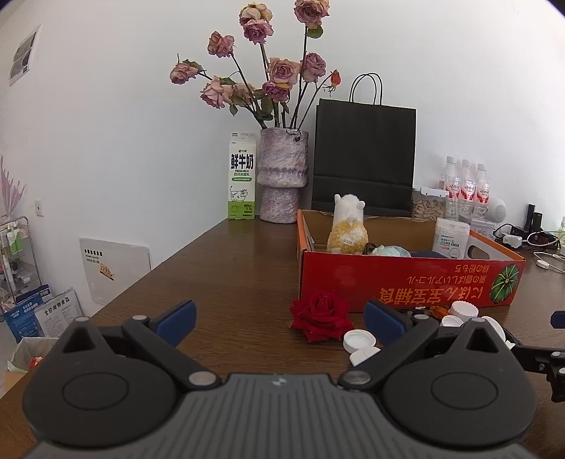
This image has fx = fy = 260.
Q: Along the viewing direction, how far away is the rose at column 321, row 314, in cm?
A: 22.5 cm
Q: Which sits further from the lens, the spot at pixel column 137, row 219 or the spot at pixel column 294, row 183?
A: the spot at pixel column 137, row 219
Q: Range to the spot at pixel column 116, row 172, in cm?
A: 82.0 cm
